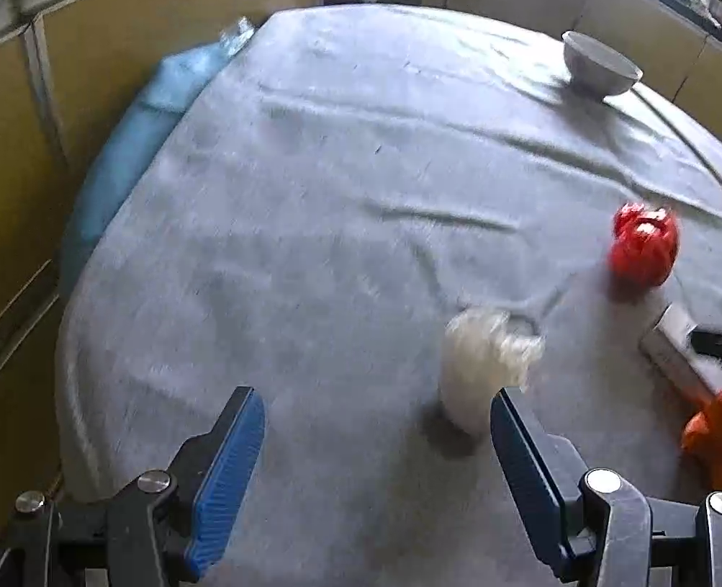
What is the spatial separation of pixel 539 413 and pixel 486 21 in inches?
24.61

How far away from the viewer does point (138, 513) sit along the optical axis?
6.5 centimetres

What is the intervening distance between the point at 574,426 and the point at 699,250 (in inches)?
10.19

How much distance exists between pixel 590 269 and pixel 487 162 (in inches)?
4.47

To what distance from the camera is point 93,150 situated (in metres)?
0.292

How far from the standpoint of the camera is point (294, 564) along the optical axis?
14.4 centimetres

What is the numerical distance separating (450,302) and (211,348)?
12.3 centimetres

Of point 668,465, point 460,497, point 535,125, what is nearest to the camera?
point 460,497

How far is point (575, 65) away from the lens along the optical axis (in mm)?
448

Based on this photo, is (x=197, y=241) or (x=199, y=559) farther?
(x=197, y=241)

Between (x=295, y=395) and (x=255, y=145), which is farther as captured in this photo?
(x=255, y=145)

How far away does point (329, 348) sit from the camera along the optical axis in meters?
0.204

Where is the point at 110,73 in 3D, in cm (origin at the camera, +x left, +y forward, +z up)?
(19.3, 26.8, 16.6)

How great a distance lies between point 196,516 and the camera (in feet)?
0.228

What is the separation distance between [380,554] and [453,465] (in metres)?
0.051

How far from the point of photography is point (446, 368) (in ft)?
0.593

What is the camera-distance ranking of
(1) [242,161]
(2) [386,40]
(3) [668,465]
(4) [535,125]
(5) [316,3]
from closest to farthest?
(3) [668,465] → (1) [242,161] → (4) [535,125] → (2) [386,40] → (5) [316,3]

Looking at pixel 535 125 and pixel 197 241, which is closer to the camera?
pixel 197 241

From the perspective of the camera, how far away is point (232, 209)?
0.242 metres

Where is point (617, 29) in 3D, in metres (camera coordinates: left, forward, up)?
(-0.814, 1.047, 0.836)

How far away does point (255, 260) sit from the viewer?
22.5 cm

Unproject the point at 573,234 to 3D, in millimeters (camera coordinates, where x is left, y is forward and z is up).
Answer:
(-152, 289, 42)

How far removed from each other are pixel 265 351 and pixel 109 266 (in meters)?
0.095
